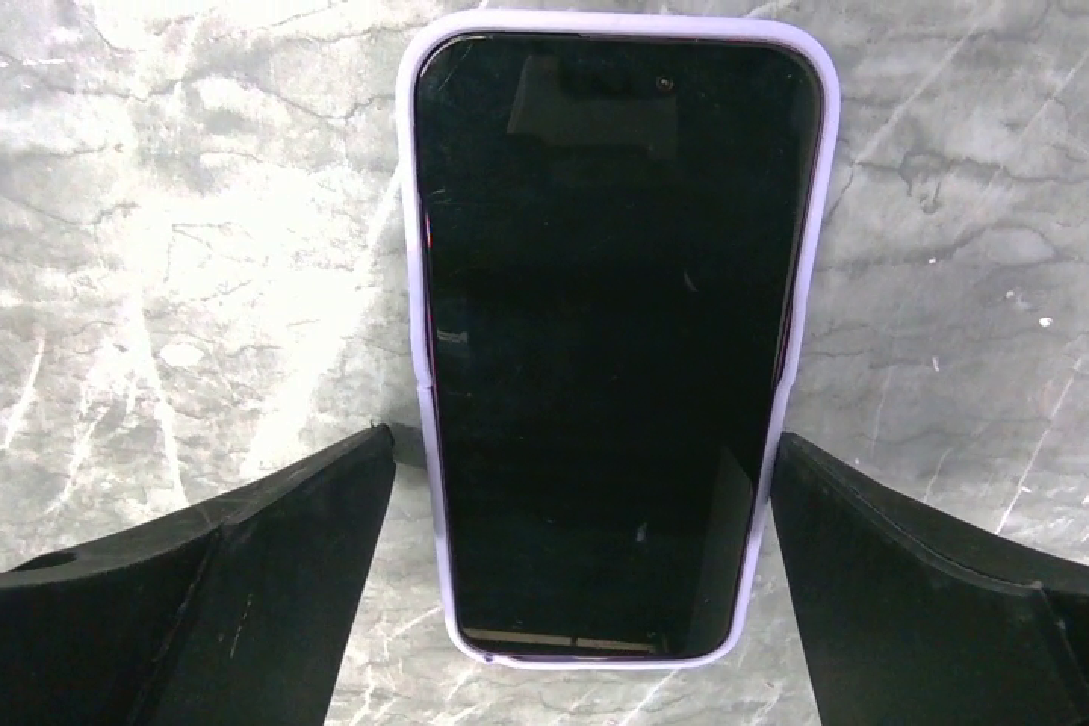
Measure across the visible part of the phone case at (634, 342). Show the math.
True size ≈ 8.2 cm
Opposite edges: (412, 336), (799, 348)
Apparent size = √((799 − 412)² + (348 − 336)²) = 387 px
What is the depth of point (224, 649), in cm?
8.5
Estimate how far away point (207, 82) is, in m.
0.118
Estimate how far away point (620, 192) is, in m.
0.123
